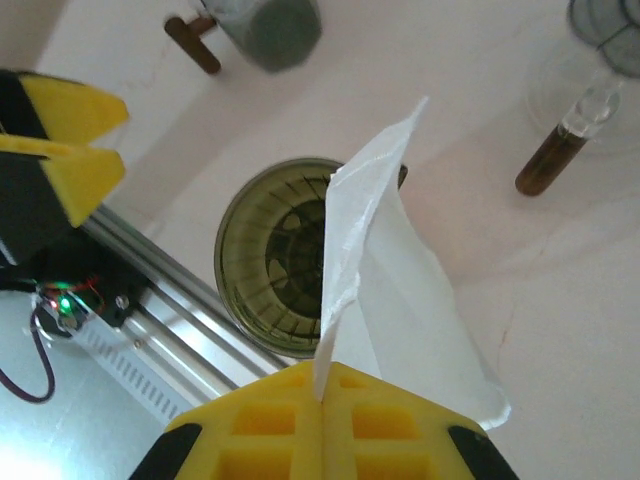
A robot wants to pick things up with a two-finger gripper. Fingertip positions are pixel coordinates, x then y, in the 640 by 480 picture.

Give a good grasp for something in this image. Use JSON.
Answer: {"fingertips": [[528, 145], [627, 116]]}

